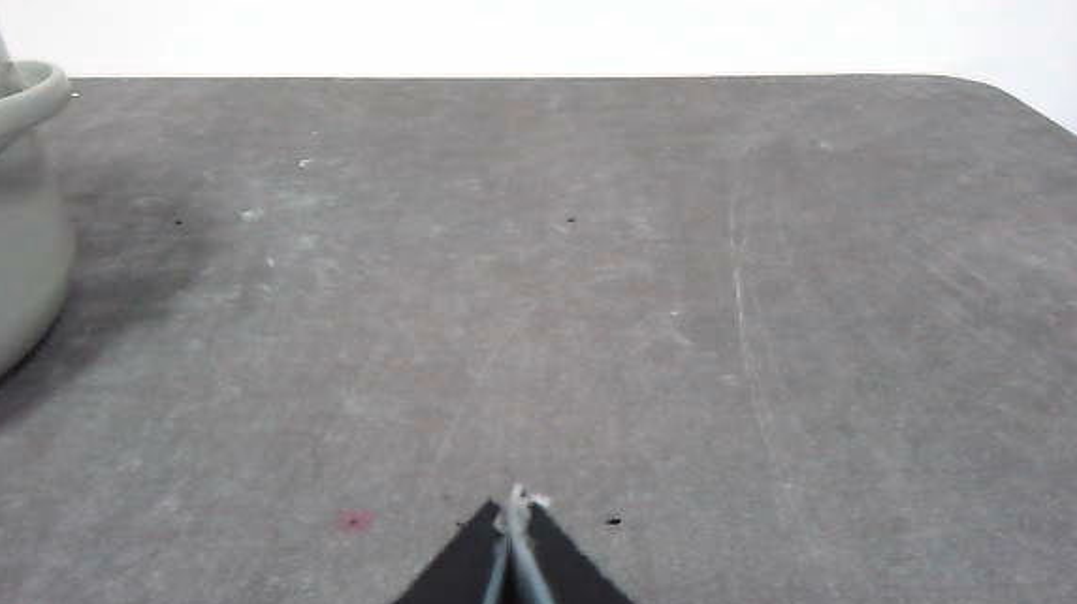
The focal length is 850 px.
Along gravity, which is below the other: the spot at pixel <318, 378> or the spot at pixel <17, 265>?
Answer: spot at pixel <318, 378>
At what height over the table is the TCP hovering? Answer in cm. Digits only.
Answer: 11.5
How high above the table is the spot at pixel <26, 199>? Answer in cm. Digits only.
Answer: 7.4
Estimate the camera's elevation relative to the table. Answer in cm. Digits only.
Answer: 20.8
